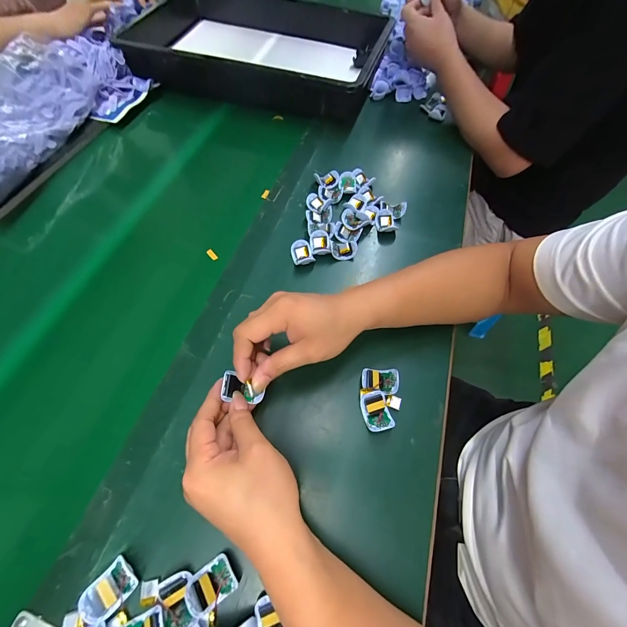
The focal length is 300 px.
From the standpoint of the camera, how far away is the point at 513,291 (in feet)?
1.173

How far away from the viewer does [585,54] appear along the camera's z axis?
0.509m

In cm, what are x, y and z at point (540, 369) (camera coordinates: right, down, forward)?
(88.2, 21.8, 115.8)

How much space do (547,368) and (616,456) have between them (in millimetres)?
1154

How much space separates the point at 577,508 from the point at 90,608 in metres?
0.405

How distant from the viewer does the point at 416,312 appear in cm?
35.1

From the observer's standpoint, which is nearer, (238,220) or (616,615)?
(616,615)

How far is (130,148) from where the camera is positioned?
1098 mm

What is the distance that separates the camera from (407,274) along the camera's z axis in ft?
1.162

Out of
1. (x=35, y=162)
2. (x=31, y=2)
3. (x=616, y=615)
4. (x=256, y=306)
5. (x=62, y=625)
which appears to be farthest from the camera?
(x=31, y=2)

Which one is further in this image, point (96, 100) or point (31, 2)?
point (31, 2)

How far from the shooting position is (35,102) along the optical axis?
62.7cm

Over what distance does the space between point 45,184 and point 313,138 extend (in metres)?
0.523

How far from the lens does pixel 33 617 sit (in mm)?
254

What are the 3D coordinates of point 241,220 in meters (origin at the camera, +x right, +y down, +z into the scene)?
(-0.199, -0.258, 0.824)

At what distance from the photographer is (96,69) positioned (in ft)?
2.077

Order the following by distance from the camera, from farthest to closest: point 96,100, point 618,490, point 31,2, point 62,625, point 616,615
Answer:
point 31,2
point 96,100
point 62,625
point 618,490
point 616,615

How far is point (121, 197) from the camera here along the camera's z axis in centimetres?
122.1

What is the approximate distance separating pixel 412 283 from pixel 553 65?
528 millimetres

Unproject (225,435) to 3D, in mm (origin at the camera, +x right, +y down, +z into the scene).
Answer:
(-85, 118, 287)

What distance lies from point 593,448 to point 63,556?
471 millimetres

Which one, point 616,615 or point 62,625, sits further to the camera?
point 62,625

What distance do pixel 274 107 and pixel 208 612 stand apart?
0.798 metres
